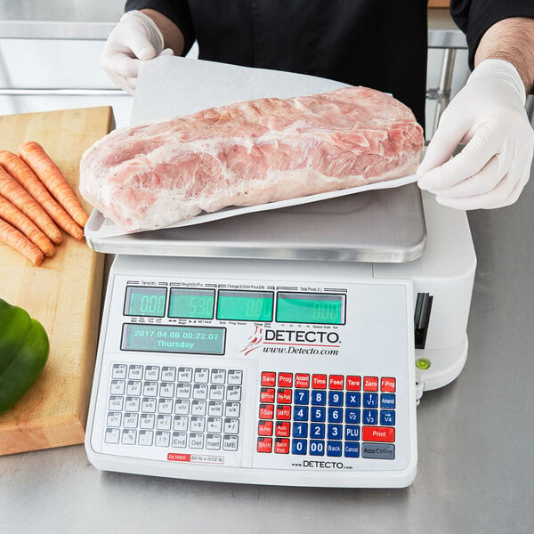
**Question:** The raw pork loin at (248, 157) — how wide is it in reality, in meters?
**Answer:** 0.104 meters

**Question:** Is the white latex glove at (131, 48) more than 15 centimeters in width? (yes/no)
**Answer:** no

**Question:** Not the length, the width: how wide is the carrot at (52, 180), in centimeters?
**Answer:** 2.6 centimeters

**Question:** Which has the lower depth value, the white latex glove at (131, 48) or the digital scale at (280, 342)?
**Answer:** the digital scale

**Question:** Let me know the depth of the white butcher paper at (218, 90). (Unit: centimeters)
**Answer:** 116.8 centimeters

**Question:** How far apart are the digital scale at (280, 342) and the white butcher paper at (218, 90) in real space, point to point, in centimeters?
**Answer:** 36.4 centimeters

